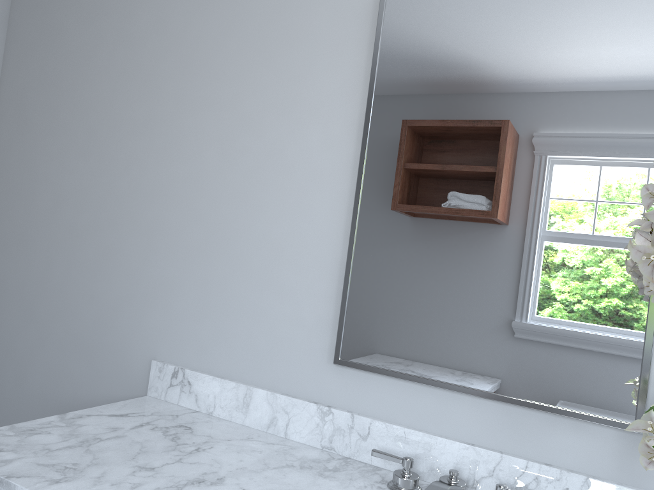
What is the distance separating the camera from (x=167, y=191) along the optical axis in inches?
70.2

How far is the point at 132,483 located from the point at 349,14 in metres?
1.25

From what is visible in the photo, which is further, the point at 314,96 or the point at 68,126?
the point at 68,126

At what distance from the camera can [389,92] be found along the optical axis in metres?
1.43

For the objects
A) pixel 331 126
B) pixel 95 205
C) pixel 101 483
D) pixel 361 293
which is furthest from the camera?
pixel 95 205

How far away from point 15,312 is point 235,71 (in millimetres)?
1221

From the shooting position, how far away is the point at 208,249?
1692mm

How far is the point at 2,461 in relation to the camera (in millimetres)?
1136

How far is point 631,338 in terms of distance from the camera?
1146 mm

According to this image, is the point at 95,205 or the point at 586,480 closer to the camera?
the point at 586,480

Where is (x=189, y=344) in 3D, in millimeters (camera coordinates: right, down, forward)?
(-412, 299, 1696)

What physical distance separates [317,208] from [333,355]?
393mm

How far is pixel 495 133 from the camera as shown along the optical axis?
1304 millimetres

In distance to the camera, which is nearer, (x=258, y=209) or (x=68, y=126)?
(x=258, y=209)

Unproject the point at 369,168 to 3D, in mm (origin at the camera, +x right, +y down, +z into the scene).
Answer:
(108, -196, 1443)

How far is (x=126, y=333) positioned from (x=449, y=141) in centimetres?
117

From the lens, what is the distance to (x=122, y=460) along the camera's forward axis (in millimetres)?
1220

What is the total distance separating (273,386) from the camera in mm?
1552

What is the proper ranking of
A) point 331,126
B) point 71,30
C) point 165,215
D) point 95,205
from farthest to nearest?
point 71,30
point 95,205
point 165,215
point 331,126

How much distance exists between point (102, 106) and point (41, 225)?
0.49 meters

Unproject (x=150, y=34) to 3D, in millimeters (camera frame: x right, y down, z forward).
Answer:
(-584, -699, 1874)

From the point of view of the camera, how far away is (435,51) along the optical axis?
4.54 feet

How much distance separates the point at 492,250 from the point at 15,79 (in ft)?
6.33
